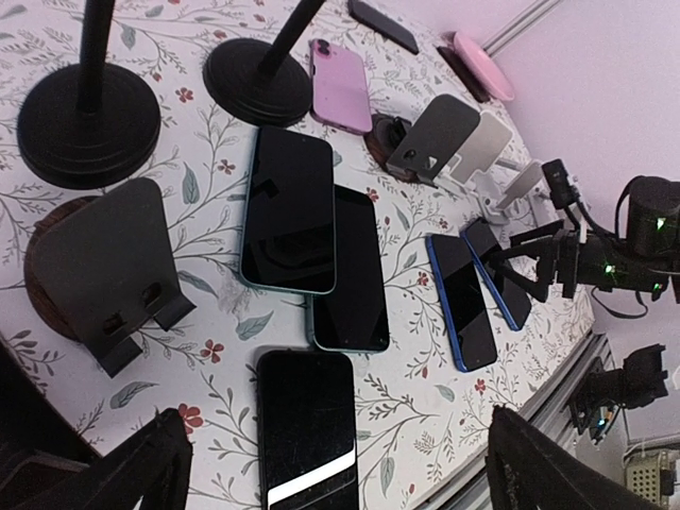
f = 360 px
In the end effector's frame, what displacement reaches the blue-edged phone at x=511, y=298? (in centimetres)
Right by 22.0 centimetres, down by 14.8 centimetres and forward by 29.1 centimetres

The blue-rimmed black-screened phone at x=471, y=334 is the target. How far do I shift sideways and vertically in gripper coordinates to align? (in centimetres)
Right by 13.7 centimetres and down by 14.0 centimetres

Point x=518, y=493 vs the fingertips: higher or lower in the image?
Lower

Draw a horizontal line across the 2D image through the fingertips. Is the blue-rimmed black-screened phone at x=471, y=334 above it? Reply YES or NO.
YES

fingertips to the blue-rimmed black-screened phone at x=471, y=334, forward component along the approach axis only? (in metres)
Roughly 0.215 metres

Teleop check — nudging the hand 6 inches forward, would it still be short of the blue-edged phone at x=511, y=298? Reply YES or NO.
YES

